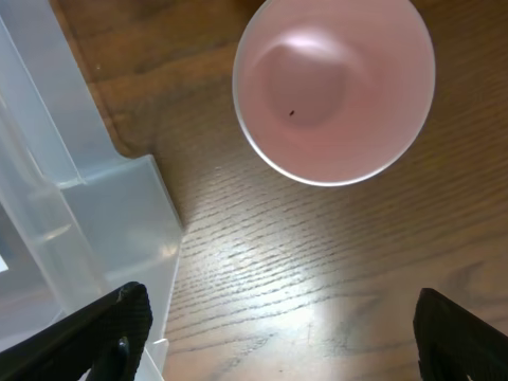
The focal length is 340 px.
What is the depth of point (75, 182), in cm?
21.6
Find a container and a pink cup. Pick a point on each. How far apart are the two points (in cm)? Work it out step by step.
Container: pixel (62, 229), depth: about 22.4 cm
Pink cup: pixel (336, 67), depth: about 20.5 cm
Offset in the image plane: about 20.2 cm
Depth offset = 22.4 - 20.5 = 1.9 cm
Straight-line distance = sqrt(offset in the image plane^2 + depth offset^2) = sqrt(20.2^2 + 1.9^2) = 20.3 cm
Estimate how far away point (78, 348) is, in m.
0.066
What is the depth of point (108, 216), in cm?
22.3
